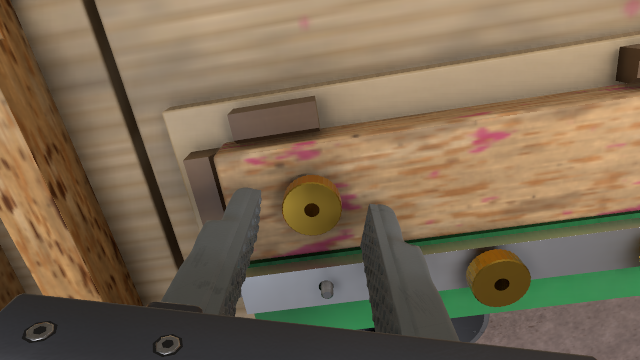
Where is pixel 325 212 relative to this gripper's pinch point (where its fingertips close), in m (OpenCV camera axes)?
(0.005, -0.002, 0.007)

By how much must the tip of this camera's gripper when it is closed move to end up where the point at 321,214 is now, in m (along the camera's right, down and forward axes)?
(0.004, -0.001, 0.007)

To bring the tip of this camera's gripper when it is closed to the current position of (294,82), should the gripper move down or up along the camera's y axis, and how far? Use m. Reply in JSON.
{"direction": "up", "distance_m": 0.064}

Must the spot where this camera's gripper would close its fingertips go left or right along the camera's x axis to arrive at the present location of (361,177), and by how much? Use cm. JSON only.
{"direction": "right", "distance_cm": 2.2}

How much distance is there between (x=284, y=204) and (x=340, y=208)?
0.02 meters

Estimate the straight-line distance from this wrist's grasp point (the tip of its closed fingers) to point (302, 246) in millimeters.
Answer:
36

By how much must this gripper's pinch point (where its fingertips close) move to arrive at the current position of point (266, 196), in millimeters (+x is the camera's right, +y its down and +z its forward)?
(-22, -8, 21)

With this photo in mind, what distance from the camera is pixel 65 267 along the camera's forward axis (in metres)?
0.20

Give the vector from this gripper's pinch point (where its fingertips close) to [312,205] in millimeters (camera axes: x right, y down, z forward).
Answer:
(0, -4, 18)

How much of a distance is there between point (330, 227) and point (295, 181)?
1.00 inches

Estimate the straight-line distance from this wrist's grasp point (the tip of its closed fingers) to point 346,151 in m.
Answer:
0.03

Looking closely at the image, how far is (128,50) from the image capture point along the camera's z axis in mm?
191

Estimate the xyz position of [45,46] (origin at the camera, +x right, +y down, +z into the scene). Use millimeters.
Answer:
(-132, -64, 191)

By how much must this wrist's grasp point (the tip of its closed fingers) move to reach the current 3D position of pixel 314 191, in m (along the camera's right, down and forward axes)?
(0.001, -0.011, 0.003)

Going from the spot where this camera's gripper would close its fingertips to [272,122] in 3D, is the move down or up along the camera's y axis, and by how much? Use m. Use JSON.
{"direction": "up", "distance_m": 0.042}

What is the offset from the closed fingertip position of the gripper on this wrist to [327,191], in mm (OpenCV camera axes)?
(6, -11, 3)

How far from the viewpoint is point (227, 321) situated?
0.238 feet

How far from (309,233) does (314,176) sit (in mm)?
25

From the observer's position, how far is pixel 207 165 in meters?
0.19

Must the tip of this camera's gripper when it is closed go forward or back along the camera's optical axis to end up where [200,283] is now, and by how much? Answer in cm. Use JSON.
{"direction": "back", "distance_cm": 6.4}
